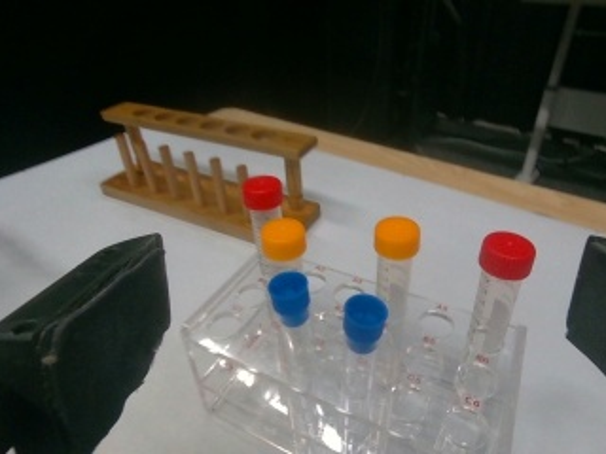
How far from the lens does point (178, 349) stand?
28.8 cm

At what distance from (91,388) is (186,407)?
0.21 m

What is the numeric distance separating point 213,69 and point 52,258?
1.01 metres

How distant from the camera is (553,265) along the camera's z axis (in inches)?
13.17

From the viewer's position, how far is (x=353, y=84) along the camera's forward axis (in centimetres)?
160.8

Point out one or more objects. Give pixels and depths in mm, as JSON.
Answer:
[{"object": "red-capped tube", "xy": [504, 284], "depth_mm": 162}, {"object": "rack", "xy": [237, 373], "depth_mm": 213}]

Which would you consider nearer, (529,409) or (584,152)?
(529,409)

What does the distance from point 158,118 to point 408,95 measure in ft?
4.65

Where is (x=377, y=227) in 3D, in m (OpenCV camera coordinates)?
(0.035, 0.000, 0.189)

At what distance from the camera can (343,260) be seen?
0.36 m

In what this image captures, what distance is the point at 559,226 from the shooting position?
38.0cm

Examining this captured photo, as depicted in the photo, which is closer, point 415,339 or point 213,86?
point 415,339

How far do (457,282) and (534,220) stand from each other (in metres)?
0.13

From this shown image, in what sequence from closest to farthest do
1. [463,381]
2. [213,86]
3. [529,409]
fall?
[463,381] < [529,409] < [213,86]

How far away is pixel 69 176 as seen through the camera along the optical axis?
50.9 centimetres

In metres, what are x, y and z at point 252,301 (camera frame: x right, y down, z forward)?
(-0.027, 0.040, 0.224)

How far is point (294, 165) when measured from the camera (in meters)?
0.37

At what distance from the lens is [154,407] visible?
0.25 m
